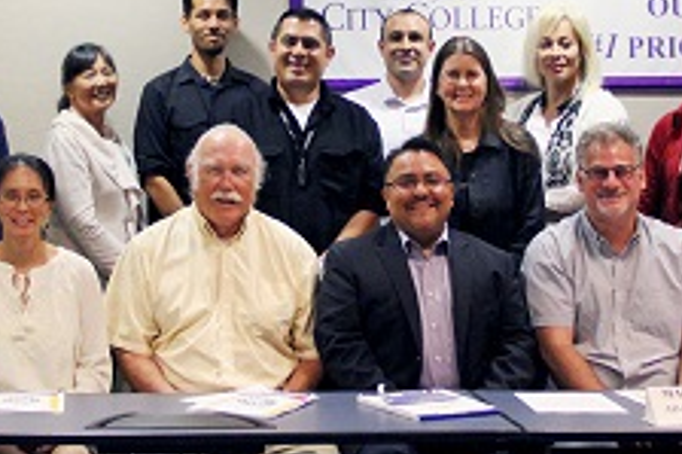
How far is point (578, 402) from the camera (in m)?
2.85
